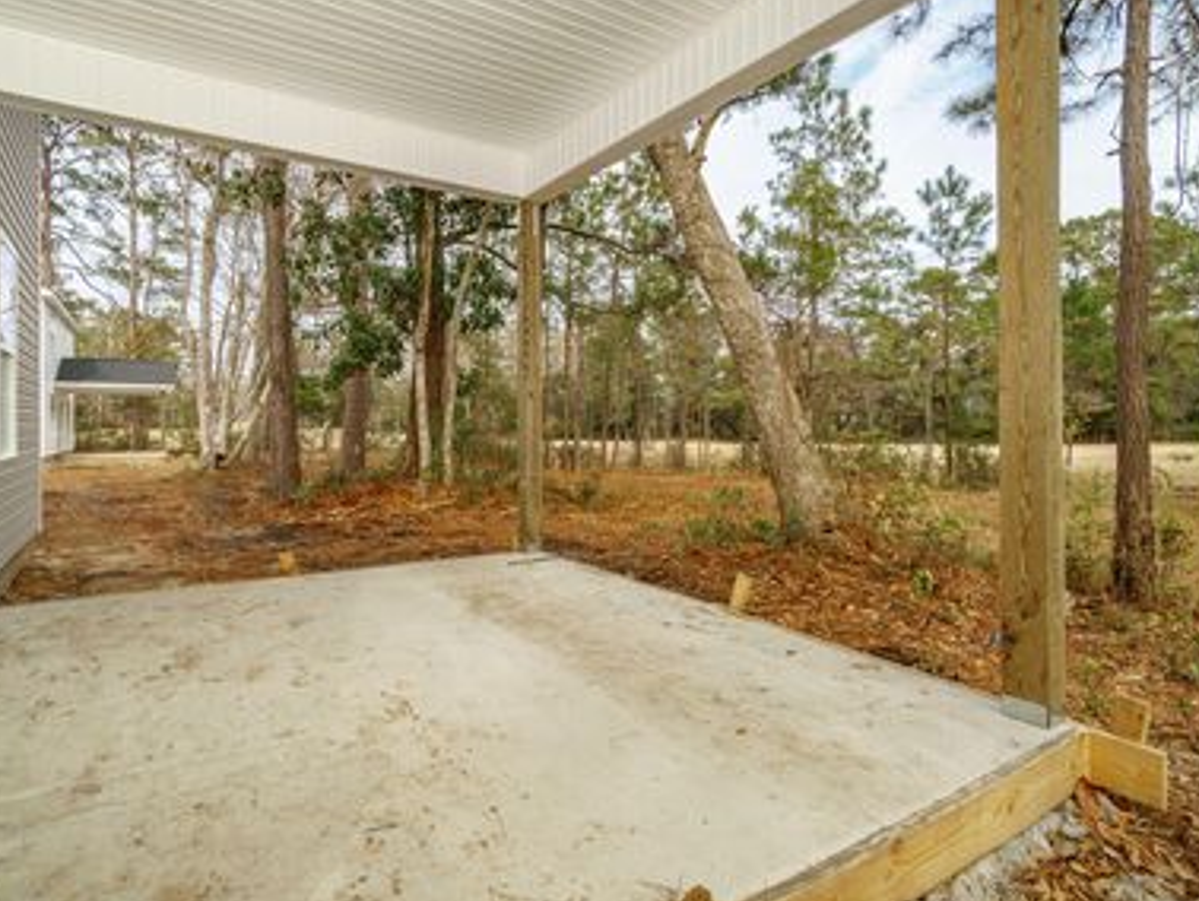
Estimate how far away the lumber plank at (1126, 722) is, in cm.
230.9
